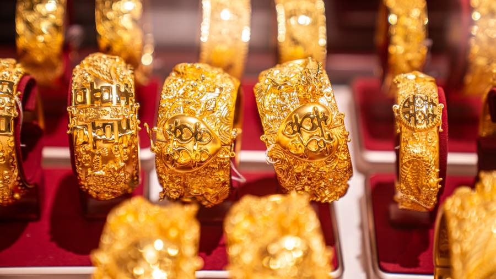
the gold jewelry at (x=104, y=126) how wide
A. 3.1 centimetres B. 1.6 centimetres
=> A
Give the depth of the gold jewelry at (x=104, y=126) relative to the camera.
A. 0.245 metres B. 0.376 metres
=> B
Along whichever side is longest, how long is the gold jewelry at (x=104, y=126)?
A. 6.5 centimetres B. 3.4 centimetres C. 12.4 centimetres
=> A
